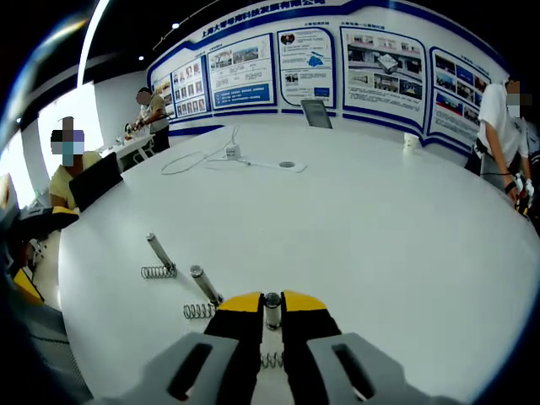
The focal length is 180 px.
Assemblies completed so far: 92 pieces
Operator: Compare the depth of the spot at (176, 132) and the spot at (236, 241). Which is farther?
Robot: The spot at (176, 132).
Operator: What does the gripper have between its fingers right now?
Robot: A metal pin
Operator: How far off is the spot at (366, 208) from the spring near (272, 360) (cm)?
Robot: 26.8 cm.
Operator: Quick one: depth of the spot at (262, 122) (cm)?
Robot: 227.5 cm.
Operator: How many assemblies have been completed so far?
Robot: So far, 92 pieces have been completed.
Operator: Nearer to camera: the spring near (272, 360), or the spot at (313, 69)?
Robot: The spring near (272, 360).
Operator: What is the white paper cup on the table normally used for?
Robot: Holding drinks
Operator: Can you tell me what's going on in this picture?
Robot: A gripper with black and yellow fingers works over a white table with metal pins and springs on it, while a few people stand or sit around a room with blue and white display boards on the wall.
